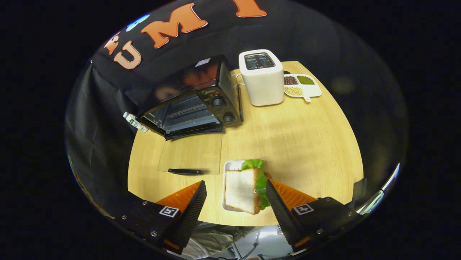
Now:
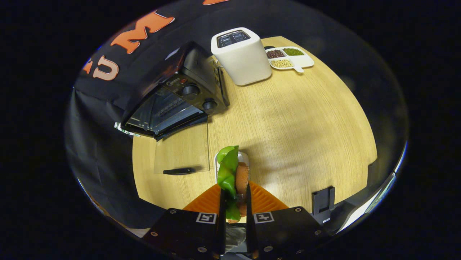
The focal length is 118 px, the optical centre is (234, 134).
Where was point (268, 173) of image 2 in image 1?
hidden
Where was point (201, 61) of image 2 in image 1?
[227, 75]
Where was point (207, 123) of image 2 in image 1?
[221, 134]
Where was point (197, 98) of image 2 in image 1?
[223, 110]
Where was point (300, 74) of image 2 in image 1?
[307, 103]
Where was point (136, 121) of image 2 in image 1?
[151, 117]
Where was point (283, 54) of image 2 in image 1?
[296, 81]
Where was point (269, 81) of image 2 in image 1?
[280, 106]
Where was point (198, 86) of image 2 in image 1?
[226, 101]
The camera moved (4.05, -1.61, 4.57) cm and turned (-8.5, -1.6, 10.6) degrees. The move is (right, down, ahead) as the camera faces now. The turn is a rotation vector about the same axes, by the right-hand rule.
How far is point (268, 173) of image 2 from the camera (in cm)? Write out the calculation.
Match in image 1: hidden, so can't triangulate
Estimated depth ≈ 25.4 cm
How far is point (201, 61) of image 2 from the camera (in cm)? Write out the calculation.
Match in image 1: (227, 75)
Lens distortion: too large to triangulate
Estimated depth ≈ 25.7 cm
